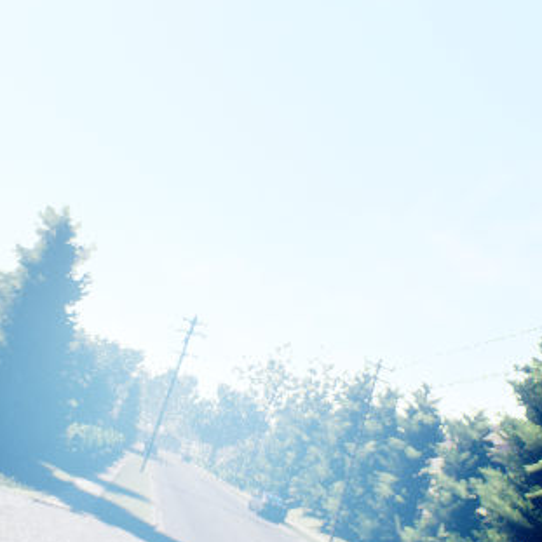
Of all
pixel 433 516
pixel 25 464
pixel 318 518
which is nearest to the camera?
pixel 25 464

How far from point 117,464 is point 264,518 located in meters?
10.7

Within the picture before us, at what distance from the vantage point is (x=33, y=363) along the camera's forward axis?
1934 centimetres

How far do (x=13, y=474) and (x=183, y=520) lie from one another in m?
7.38

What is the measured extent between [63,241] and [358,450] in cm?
2564

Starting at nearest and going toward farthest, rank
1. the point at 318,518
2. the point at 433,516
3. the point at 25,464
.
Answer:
the point at 25,464
the point at 433,516
the point at 318,518

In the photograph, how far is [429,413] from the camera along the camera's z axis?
1277 inches

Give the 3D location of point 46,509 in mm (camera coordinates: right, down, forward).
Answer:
(-5717, 6094, 12955)

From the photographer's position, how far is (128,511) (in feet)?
55.9

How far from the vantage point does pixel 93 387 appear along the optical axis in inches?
985

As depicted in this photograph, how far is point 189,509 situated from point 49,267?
13.2 meters

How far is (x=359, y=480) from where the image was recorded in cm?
3657

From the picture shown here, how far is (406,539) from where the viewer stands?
27239 millimetres

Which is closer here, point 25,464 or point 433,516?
point 25,464

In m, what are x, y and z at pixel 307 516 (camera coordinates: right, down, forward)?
(2.86, 20.67, 45.35)

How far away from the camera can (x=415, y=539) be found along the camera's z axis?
26034 millimetres

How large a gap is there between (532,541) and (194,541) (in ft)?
43.2

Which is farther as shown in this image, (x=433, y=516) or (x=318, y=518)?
(x=318, y=518)

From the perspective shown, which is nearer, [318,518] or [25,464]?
[25,464]

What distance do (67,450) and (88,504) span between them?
9.35 meters

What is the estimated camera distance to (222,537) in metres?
19.7

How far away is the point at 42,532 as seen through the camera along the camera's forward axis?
413 inches

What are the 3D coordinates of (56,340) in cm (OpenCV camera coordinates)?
(-841, 278, 2063)
